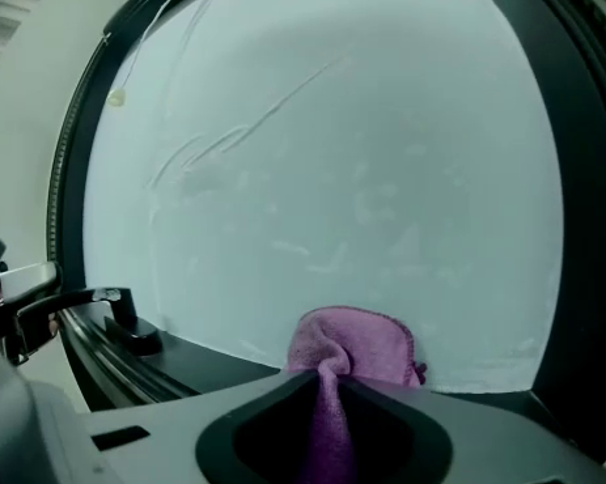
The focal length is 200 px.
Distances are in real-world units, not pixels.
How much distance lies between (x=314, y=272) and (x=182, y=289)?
0.484 ft

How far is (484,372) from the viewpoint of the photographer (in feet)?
0.27

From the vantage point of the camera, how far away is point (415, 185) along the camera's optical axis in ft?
0.37

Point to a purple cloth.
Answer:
(355, 343)

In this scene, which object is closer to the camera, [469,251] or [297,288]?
[469,251]

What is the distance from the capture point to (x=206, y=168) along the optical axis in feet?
0.60

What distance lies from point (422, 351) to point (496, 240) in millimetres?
90

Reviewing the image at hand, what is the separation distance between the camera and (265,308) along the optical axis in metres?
0.15

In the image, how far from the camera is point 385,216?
0.394 ft

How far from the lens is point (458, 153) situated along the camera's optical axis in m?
0.10

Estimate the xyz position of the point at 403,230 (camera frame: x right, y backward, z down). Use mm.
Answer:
(63, -115, -9)

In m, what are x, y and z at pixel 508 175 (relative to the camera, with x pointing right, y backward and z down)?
(0.131, -0.089, -0.051)

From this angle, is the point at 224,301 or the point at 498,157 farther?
the point at 224,301

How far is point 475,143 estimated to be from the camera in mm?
98

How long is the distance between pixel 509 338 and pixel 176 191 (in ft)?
1.06

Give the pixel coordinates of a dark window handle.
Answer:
(62,300)

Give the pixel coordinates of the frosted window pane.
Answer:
(337, 140)

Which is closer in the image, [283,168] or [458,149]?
[458,149]

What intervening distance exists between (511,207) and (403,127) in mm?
90

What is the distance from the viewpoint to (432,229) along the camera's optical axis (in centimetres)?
10.8
